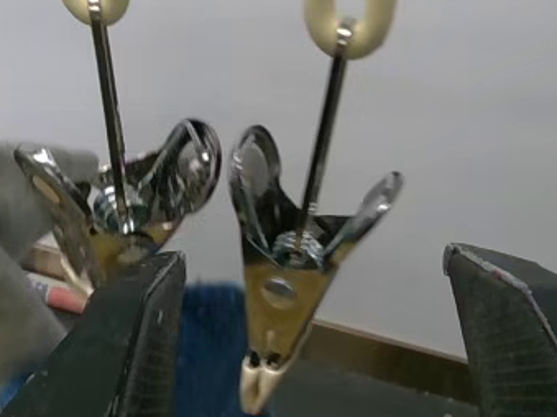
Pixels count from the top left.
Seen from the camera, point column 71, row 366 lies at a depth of 7.1 centimetres.
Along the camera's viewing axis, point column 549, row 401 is 7.2 centimetres out.
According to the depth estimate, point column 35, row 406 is 6.7 centimetres from the camera.
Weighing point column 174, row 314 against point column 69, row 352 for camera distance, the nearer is point column 69, row 352.
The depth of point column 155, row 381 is 8.0 centimetres.
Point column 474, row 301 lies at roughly 9.7 centimetres from the camera.
